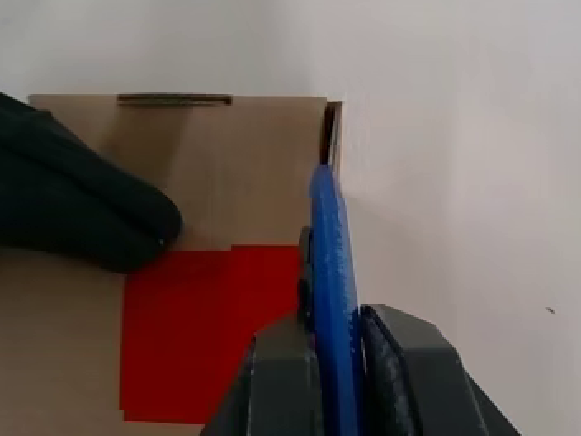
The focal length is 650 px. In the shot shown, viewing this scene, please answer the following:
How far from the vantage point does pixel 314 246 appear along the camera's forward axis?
10.1 cm

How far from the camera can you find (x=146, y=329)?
152mm

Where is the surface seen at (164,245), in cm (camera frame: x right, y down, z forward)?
(-3.0, 0.6, 15.9)

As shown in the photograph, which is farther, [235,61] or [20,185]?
[235,61]

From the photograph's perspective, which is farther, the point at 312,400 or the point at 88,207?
the point at 88,207

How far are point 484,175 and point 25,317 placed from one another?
16.4 centimetres

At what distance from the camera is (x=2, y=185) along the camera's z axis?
14.4 cm

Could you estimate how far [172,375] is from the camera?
0.481ft

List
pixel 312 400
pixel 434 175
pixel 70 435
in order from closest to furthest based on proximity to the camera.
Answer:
1. pixel 312 400
2. pixel 70 435
3. pixel 434 175

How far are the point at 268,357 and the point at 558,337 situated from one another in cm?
16.5

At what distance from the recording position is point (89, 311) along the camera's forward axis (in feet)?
0.51

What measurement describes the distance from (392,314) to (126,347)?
8.4 cm

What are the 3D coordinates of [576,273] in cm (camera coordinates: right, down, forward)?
(9.7, 1.9, 21.9)

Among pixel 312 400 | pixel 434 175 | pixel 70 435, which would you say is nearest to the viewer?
pixel 312 400

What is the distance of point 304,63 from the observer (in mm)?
277

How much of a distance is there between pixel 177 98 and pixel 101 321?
0.220 ft

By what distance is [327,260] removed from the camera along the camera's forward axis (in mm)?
97

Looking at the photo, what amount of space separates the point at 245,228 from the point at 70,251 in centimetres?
4.2

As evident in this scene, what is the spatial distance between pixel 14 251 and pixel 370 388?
121 millimetres

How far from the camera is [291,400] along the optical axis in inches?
2.61

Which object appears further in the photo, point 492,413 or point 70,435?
point 70,435

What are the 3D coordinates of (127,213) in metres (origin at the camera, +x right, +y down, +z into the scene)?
(-0.038, -0.001, 0.152)

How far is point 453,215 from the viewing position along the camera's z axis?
0.771ft
